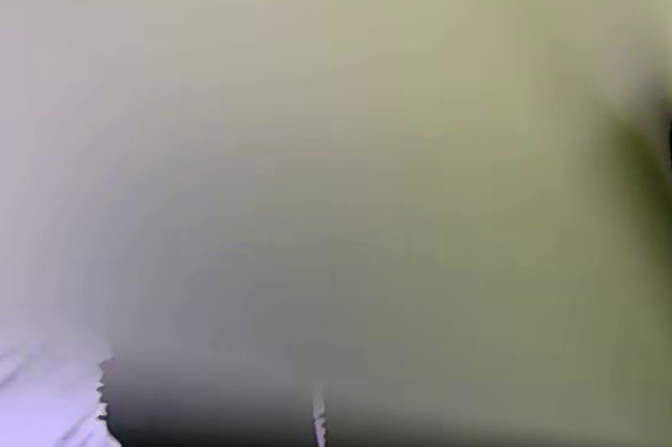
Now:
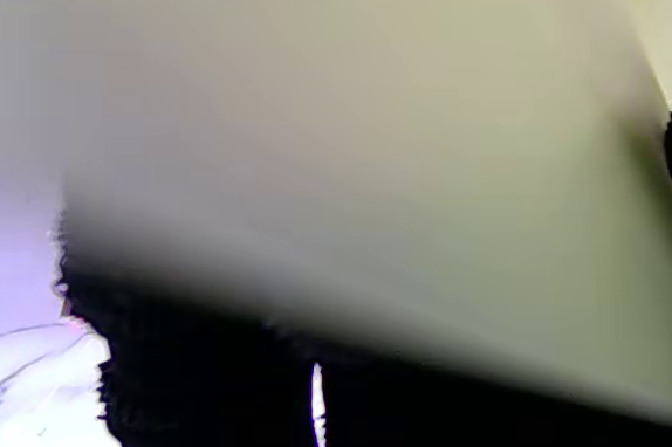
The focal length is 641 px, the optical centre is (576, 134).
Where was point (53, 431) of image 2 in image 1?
out of view
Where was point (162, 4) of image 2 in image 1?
out of view
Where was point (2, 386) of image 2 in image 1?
out of view
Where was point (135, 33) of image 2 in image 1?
out of view
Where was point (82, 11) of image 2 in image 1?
out of view
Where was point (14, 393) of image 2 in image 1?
out of view
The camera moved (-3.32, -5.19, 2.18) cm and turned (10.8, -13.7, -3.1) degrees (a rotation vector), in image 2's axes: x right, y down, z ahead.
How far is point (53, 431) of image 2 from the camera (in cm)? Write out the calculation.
Same point in image 1: out of view, so can't triangulate
Depth by eye: about 13.5 cm
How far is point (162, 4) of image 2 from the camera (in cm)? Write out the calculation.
Same point in image 1: out of view, so can't triangulate
Depth by eye: about 9.8 cm
